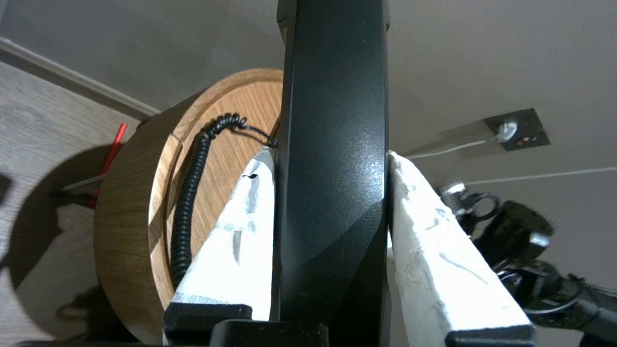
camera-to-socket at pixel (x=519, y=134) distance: 746 mm
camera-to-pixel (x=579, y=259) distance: 803 mm
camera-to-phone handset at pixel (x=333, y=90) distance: 103 mm
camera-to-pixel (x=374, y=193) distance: 97 mm
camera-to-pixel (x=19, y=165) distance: 694 mm
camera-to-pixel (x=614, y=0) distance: 422 mm
